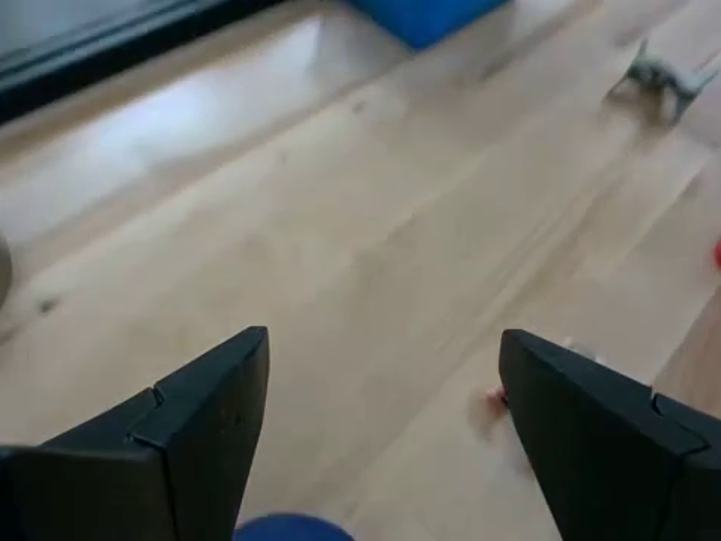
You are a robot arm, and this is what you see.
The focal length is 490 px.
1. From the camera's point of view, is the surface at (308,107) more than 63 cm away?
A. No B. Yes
A. No
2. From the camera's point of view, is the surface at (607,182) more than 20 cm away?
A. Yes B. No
A. Yes
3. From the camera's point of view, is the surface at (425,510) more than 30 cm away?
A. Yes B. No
B. No
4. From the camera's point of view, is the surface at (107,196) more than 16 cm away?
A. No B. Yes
B. Yes
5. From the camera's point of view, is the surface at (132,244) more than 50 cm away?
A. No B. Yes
A. No
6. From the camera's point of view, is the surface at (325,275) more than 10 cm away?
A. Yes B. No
A. Yes
